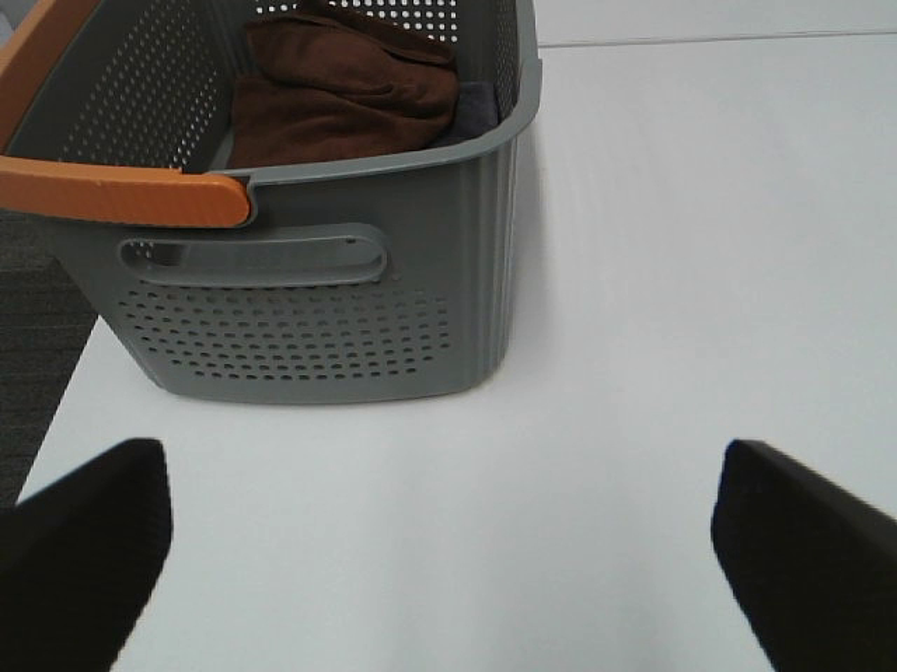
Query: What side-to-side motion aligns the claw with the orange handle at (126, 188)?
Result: The left/right displacement of the orange handle at (126, 188) relative to the tool tip is 4.5 inches to the left.
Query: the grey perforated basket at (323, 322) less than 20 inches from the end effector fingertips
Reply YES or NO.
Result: YES
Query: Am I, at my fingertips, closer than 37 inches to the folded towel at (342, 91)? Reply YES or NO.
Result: YES
